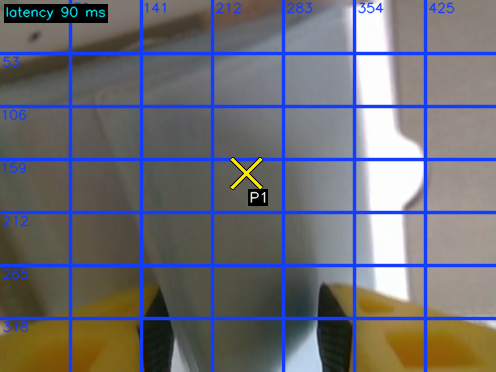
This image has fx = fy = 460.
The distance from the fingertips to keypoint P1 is 1 in.
